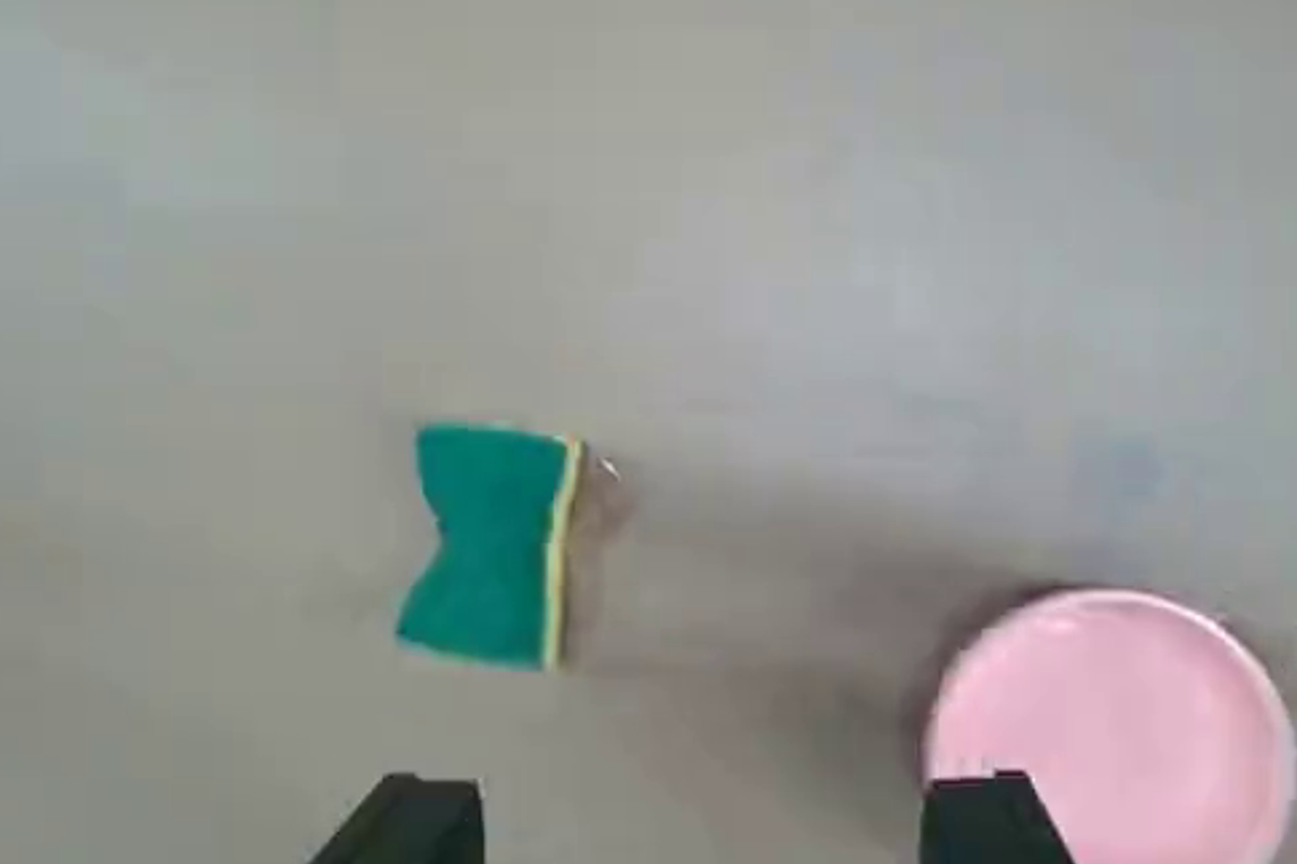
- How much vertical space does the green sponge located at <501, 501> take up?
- 1.9 centimeters
